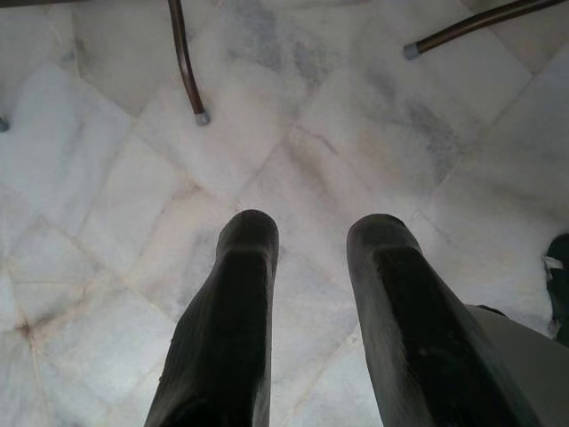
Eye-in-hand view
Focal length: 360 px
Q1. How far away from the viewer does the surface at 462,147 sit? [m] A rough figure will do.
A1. ~0.59m

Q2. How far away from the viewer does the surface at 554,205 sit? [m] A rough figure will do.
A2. ~0.57m

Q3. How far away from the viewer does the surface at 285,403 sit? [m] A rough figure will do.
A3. ~0.64m

